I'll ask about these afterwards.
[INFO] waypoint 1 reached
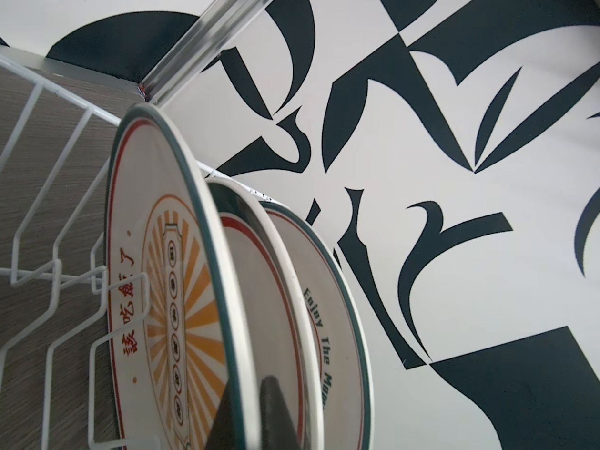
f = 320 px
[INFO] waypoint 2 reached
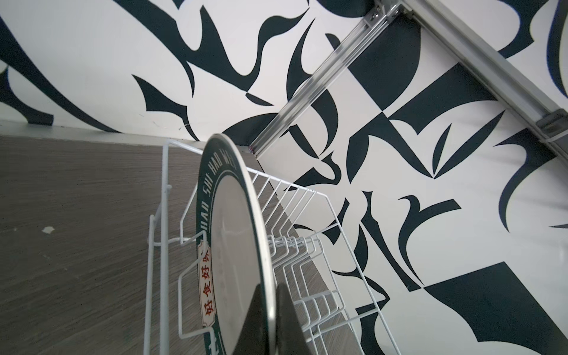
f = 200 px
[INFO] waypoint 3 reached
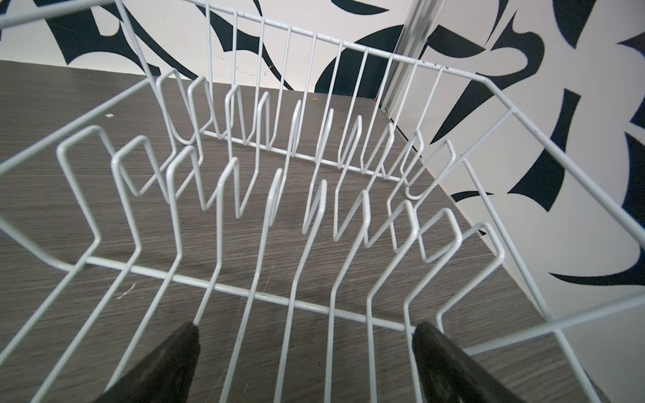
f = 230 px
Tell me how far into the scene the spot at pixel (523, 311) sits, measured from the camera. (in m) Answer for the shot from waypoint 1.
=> 0.372 m from the camera.
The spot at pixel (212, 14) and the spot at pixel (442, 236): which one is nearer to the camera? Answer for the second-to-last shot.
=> The spot at pixel (212, 14), I think.
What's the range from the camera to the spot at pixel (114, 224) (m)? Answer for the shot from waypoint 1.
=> Around 0.177 m.
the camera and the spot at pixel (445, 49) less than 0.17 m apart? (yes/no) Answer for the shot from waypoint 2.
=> no
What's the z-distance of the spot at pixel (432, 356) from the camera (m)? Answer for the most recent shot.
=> Around 0.081 m.
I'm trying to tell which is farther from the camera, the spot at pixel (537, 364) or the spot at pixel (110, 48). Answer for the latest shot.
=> That would be the spot at pixel (110, 48).
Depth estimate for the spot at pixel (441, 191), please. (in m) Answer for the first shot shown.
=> The spot at pixel (441, 191) sits about 0.376 m away.
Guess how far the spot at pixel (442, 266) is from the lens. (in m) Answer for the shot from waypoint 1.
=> About 0.387 m from the camera.
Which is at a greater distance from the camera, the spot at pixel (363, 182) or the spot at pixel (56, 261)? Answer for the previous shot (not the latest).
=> The spot at pixel (363, 182), I'd say.
